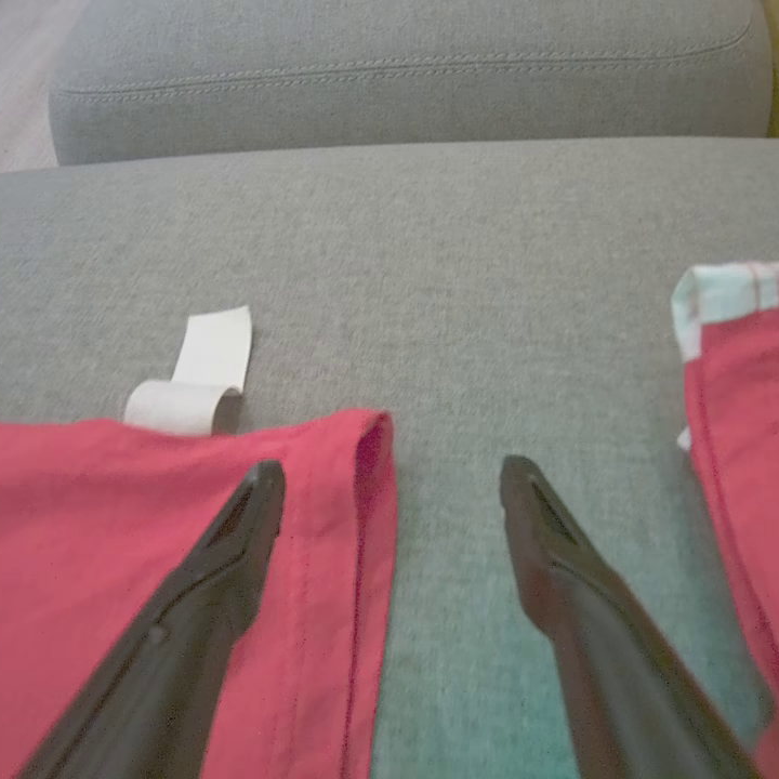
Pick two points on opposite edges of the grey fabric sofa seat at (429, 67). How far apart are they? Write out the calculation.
Physical size ≈ 50.4 cm
Endpoints: (52, 83), (769, 54)
Apparent size = √((769 - 52)² + (83 - 54)²) = 718 px
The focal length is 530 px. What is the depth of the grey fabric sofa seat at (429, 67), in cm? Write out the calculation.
Distance = focal length × physical size / apparent size = 530 × 50.4 / 718 = 37.2 cm
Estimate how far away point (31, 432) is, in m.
0.159
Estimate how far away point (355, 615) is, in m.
0.131
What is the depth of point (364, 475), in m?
0.145
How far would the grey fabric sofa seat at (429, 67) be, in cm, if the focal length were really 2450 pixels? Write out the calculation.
Distance = focal length × physical size / apparent size = 2450 × 50.4 / 718 = 172.0 cm
